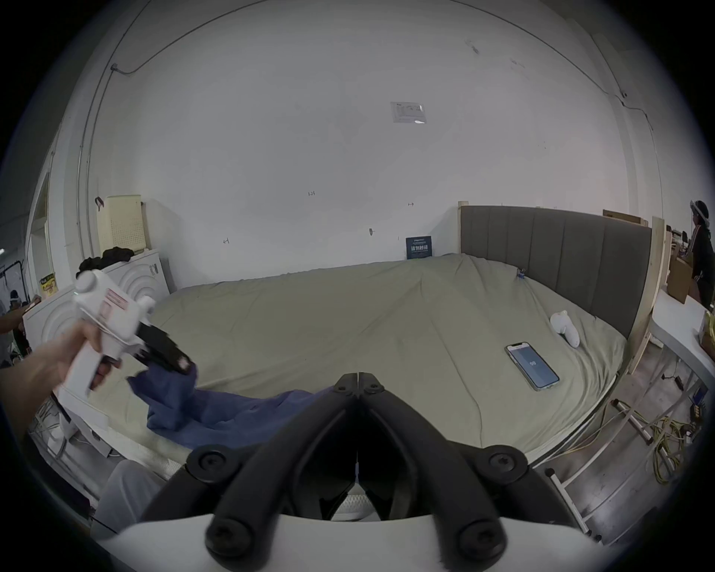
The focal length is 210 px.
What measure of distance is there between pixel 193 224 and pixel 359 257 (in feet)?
4.070

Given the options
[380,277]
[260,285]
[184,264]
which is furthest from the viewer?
[184,264]

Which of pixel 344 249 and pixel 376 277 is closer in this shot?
pixel 376 277

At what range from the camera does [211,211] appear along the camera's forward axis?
1173 mm

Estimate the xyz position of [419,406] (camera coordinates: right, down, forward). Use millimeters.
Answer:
(104, 202, 309)

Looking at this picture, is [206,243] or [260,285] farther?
[206,243]

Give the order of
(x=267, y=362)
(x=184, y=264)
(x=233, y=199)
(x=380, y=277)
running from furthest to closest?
(x=184, y=264)
(x=233, y=199)
(x=380, y=277)
(x=267, y=362)

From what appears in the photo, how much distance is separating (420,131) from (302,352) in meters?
1.415

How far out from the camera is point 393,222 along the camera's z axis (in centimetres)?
128.4

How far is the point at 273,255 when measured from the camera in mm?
1303

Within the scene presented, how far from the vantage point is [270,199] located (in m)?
1.189

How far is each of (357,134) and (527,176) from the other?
4.471ft

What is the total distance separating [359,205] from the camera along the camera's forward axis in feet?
4.063

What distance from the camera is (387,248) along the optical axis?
1.334 m

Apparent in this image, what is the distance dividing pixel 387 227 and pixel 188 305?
4.043 feet

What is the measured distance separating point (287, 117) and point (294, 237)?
80.3cm

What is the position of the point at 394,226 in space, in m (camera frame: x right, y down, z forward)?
(0.231, -0.376, 1.292)

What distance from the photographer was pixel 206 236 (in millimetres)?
1225

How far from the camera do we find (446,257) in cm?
116.4

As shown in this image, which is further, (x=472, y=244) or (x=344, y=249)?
(x=344, y=249)

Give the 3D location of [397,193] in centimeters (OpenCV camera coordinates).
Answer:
(24.6, -57.9, 122.4)

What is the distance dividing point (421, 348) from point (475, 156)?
4.677 ft

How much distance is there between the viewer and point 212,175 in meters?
1.092
